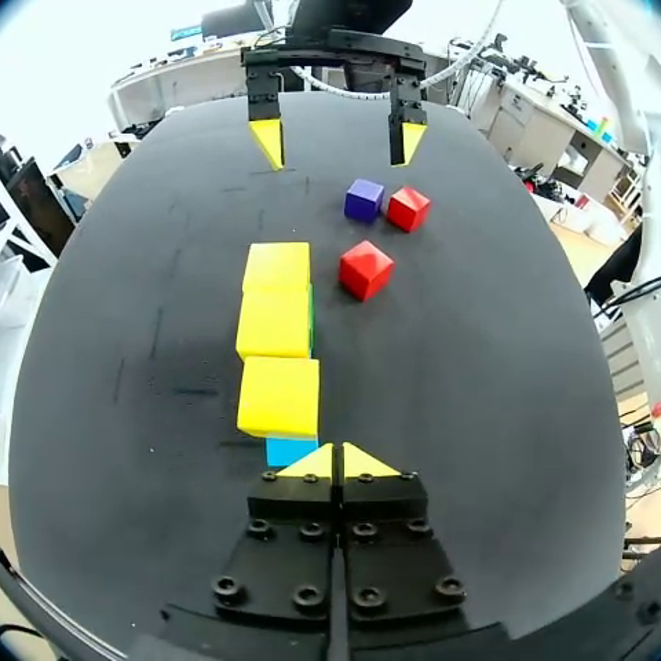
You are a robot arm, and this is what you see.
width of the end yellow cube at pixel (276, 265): 3 cm
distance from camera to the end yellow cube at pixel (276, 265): 14 cm
